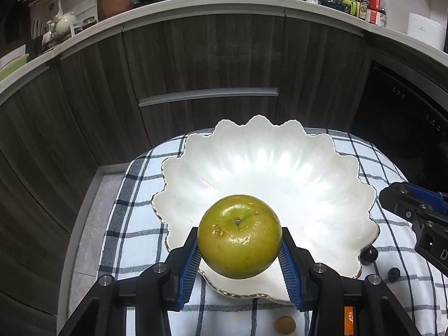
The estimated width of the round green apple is 2 inches.
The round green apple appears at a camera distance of 3 inches.
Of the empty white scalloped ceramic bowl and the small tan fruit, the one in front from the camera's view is the small tan fruit.
